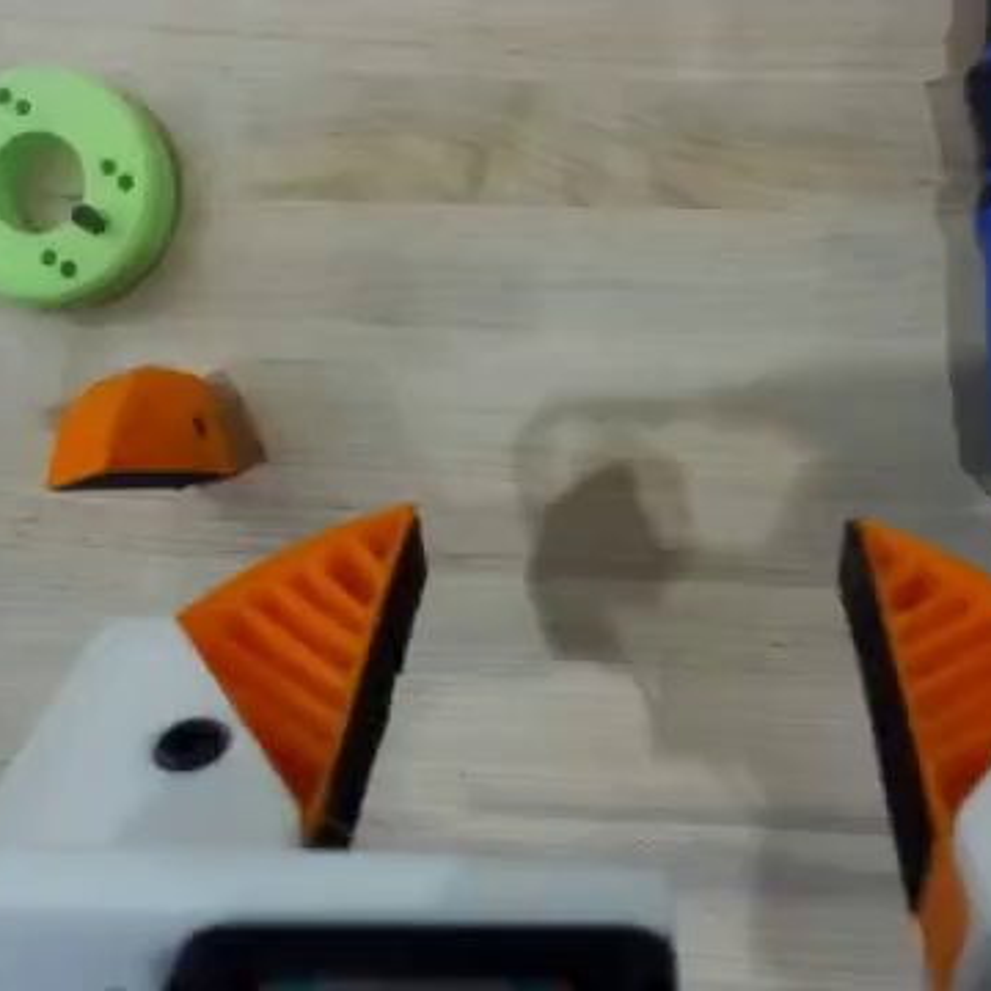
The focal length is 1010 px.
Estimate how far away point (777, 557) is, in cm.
37.1
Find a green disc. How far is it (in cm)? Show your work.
Pixel: (72, 262)
Endpoints: (16, 299), (90, 77)
Apparent size = √((90 − 16)² + (299 − 77)²) = 234 px
Physical size ≈ 8.6 cm
Distance = focal length × physical size / apparent size = 1010 × 8.6 / 234 = 37.1 cm
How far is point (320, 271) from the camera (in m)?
0.383
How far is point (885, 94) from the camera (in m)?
0.367
